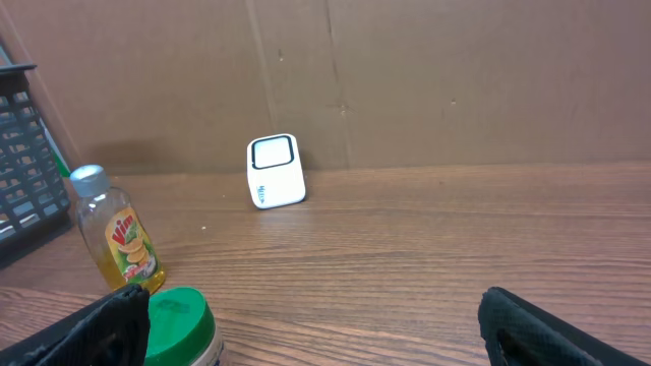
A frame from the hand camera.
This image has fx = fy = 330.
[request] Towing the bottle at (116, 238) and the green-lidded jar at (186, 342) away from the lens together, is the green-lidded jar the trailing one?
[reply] yes
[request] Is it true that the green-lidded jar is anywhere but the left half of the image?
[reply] no
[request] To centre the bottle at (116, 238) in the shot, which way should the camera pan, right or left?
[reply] left
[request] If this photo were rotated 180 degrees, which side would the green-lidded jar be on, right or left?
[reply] right
